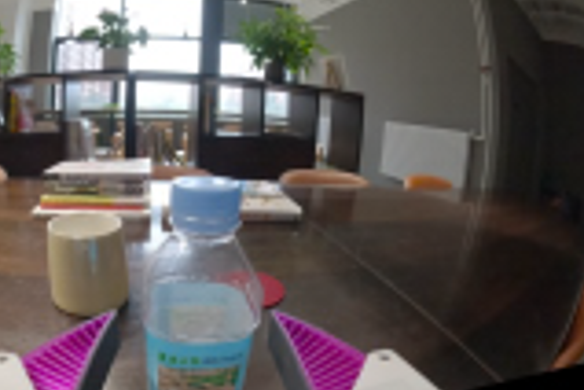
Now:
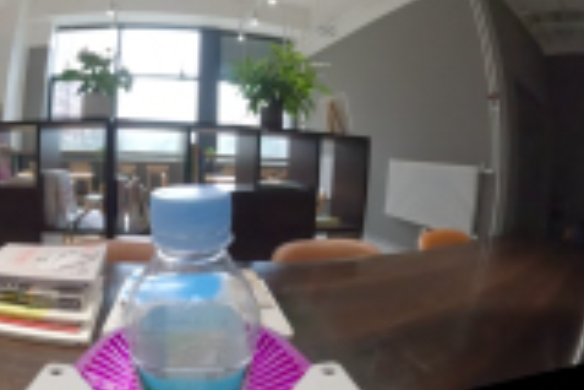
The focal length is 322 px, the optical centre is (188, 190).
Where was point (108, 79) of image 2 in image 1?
[126, 36]
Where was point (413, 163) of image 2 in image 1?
[408, 127]
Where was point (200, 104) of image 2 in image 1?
[203, 63]
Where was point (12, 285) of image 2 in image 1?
[84, 180]
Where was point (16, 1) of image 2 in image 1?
out of view
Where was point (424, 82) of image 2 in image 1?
[420, 52]
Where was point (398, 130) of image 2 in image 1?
[394, 95]
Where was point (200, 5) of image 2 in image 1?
out of view
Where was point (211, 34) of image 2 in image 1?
out of view
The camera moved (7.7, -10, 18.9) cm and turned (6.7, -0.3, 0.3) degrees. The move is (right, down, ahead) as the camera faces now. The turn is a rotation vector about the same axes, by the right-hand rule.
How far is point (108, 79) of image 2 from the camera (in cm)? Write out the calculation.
Match in image 1: (126, 36)
Lens distortion: too large to triangulate
Depth ≈ 178.6 cm
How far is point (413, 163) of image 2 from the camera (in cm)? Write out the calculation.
Match in image 1: (408, 127)
Lens distortion: too large to triangulate
Depth ≈ 306.8 cm
